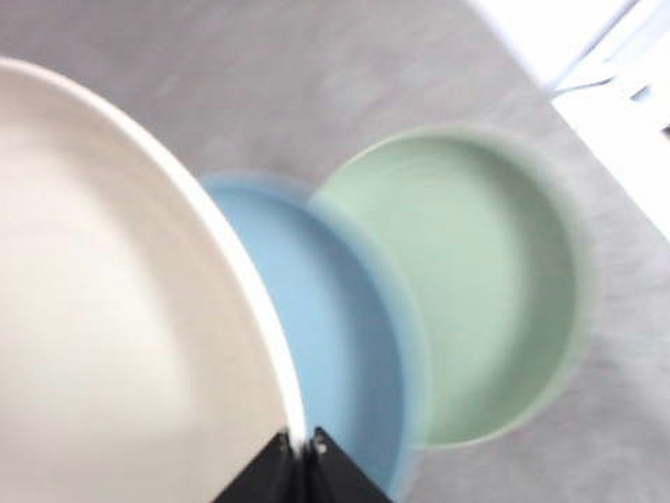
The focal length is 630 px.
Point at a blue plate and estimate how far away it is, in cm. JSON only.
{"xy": [348, 320], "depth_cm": 29.4}
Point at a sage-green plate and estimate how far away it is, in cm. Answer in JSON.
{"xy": [474, 229], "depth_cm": 40.4}
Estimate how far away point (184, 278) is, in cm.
14.9
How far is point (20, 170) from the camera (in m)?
0.16
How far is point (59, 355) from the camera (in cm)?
17.0
